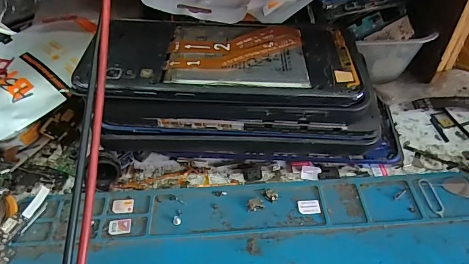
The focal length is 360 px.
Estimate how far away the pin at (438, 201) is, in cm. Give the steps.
Edge pixels: (421, 178), (443, 218)
Physical size across the line of sight ≈ 2.7 cm
Size in the image = √((443 − 421)² + (218 − 178)²) = 46 px
Depth = focal length × physical size / size in the image = 360 × 2.7 / 46 = 21.1 cm
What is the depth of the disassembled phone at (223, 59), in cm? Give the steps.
Edge pixels: (108, 61), (365, 68)
Physical size across the line of sight ≈ 15.1 cm
Size in the image = √((365 − 108)² + (68 − 61)²) = 257 px
Depth = focal length × physical size / size in the image = 360 × 15.1 / 257 = 21.2 cm
